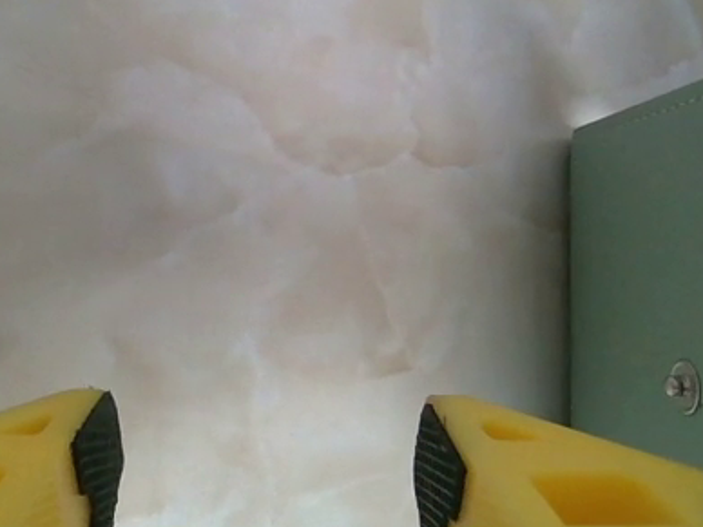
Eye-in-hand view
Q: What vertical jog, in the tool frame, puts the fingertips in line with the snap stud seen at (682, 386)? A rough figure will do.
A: Down 1 inch.
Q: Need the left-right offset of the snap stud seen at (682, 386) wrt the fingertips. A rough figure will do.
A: Right 3 inches.
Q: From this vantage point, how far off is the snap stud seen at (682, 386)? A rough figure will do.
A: Approx. 5 inches.
